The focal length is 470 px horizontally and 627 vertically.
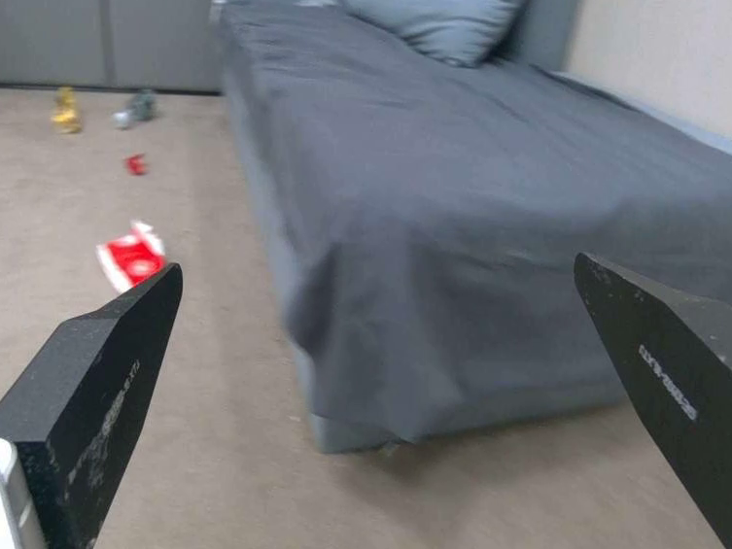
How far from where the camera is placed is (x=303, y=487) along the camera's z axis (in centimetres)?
60.0

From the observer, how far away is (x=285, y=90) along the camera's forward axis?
0.656 meters

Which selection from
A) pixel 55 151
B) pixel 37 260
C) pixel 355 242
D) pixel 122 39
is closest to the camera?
pixel 355 242

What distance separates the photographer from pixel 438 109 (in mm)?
727

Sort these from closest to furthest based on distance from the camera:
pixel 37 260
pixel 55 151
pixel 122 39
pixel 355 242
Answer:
pixel 355 242, pixel 37 260, pixel 55 151, pixel 122 39

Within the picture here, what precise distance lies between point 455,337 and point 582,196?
20.6cm

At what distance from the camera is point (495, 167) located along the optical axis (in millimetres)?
593

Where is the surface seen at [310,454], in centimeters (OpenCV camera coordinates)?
(-7.6, 18.1, 64.0)

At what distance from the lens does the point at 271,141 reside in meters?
0.666

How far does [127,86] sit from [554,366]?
60.87 inches

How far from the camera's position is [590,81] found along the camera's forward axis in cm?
111.7

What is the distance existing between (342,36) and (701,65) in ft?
2.237

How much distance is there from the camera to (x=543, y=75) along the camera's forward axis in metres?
1.070

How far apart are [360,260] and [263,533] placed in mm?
271

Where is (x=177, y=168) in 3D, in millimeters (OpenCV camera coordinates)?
(-484, -204, 1186)

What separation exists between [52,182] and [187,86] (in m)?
0.717

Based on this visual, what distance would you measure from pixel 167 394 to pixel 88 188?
0.575 meters

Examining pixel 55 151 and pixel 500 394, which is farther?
pixel 55 151

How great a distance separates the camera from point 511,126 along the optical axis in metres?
0.738

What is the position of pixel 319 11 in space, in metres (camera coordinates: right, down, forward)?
(-0.123, -0.514, 1.220)

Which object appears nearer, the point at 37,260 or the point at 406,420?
the point at 406,420

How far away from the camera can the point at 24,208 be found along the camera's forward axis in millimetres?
929

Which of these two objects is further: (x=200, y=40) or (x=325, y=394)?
(x=200, y=40)
